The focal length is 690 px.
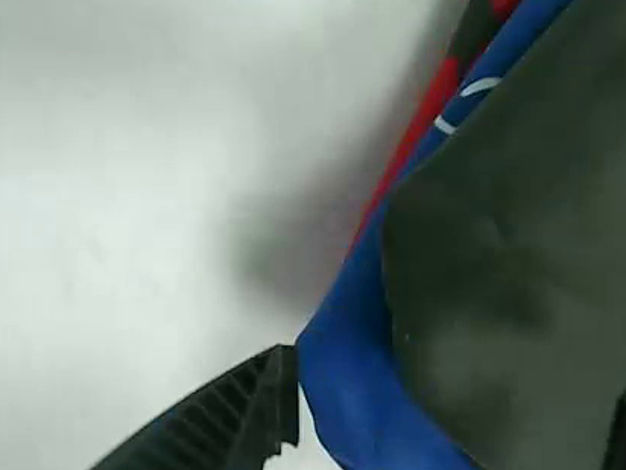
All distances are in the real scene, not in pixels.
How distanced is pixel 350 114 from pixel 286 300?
0.06 m

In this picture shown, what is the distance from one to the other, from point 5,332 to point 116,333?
0.03 metres

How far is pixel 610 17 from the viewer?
14.5cm

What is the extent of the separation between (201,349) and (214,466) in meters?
0.12

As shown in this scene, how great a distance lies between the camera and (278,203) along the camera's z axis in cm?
20.4

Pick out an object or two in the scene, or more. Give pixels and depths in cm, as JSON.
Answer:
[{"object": "dark shirt", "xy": [599, 183], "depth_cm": 14.2}, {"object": "blue shirt", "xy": [362, 396], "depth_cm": 15.6}, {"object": "red shirt", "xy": [455, 44], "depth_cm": 17.8}]

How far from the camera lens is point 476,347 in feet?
0.47

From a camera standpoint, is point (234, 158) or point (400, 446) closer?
point (400, 446)

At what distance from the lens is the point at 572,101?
0.14 meters

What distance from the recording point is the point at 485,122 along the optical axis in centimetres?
14.9

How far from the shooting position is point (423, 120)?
183 millimetres

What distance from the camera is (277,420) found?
0.402 feet

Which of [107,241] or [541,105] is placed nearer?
[541,105]

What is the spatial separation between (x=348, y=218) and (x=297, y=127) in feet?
0.10

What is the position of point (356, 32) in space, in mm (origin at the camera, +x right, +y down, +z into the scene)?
(12, -56, 193)

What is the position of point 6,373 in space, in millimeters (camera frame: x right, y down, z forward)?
(-96, 43, 216)

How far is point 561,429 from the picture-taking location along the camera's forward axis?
14.7cm

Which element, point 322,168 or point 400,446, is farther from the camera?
point 322,168
